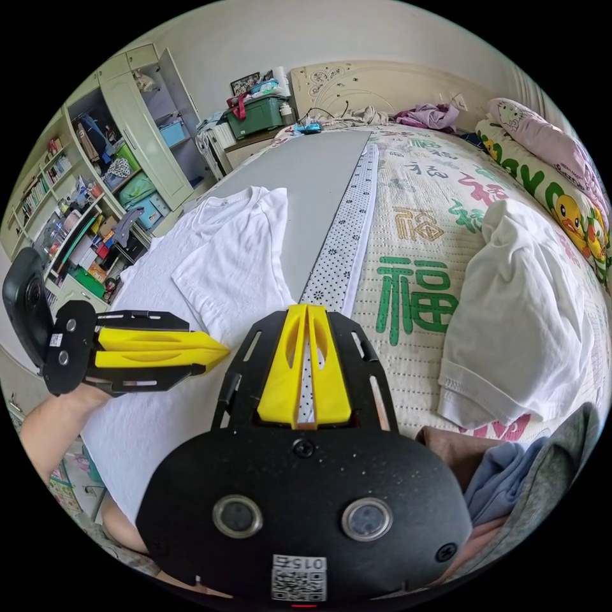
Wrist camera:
How far into the scene is the point at 384,203, counting from the camera? A rough figure will do.
Answer: approx. 31 cm
How far is the point at 421,238 from where the picture was taken? A rough figure will do.
Answer: approx. 25 cm
I need to know if the point at 354,229 is closer than 13 cm to the camera.
Answer: nope
Compute the norm of the vector from the point at 421,238 to the point at 273,280. A rough figure will do.
Answer: approx. 25 cm
